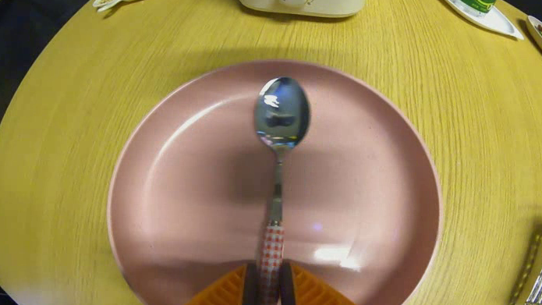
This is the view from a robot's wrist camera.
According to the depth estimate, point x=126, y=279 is 12.5 cm from the camera.
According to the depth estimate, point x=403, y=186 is 14.9 cm from the camera.
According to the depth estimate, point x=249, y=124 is 17.6 cm from the camera.
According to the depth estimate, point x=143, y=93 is 20.8 cm from the camera.
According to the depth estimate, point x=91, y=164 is 18.7 cm from the camera.
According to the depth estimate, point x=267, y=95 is 17.7 cm from the camera.
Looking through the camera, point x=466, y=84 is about 18.1 cm away.
